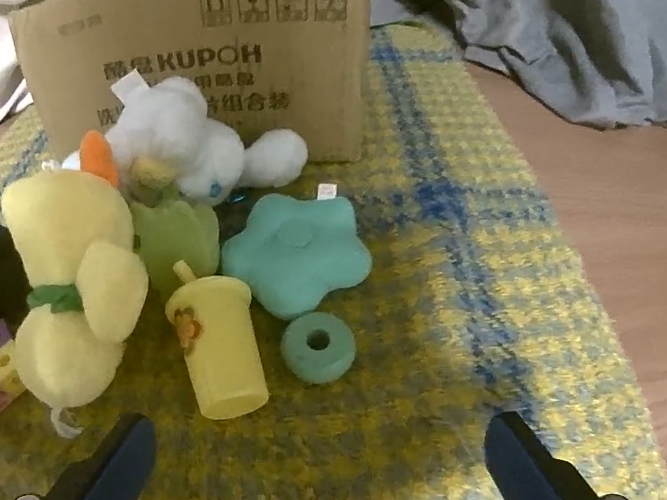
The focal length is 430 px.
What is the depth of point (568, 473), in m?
0.074
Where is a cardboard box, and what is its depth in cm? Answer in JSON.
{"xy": [267, 21], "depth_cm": 20.7}
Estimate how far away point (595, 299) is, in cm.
22.5
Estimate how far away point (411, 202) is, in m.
0.273
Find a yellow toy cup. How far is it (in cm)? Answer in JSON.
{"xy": [209, 309], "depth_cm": 18.2}
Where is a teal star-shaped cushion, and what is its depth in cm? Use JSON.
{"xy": [294, 253], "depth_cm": 21.6}
